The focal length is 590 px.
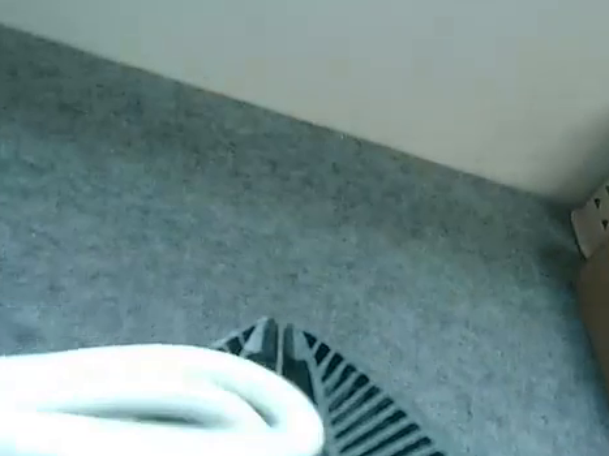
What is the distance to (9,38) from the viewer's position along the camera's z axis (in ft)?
1.512

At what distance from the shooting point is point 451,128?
0.539 meters

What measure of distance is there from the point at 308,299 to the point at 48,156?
19.5 cm

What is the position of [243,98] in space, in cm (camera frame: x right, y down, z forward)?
(-5.3, -11.3, 51.5)

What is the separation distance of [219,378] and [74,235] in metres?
0.288

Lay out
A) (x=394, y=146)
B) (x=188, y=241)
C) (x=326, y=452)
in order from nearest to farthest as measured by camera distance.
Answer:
(x=326, y=452), (x=188, y=241), (x=394, y=146)

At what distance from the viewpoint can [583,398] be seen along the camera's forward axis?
0.432 metres

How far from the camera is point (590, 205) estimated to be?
569 mm

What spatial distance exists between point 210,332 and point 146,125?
0.181 m

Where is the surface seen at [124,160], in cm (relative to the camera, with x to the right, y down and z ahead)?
(-12.5, -4.7, 41.4)

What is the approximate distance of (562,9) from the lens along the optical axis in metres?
0.471

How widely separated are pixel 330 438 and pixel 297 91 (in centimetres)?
44.3

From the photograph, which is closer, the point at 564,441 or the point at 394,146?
the point at 564,441

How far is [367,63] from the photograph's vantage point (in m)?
0.500

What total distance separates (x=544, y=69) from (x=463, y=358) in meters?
0.272

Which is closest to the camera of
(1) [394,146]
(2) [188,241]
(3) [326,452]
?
(3) [326,452]

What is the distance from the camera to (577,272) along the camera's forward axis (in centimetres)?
51.6

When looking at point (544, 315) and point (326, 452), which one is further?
point (544, 315)

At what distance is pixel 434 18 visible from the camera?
47.8 centimetres

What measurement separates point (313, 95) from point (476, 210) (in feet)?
0.579

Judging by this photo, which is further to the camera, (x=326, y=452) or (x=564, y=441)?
(x=564, y=441)

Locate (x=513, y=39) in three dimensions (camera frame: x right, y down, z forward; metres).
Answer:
(0.176, -0.159, 0.491)

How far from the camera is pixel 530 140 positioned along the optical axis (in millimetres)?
554
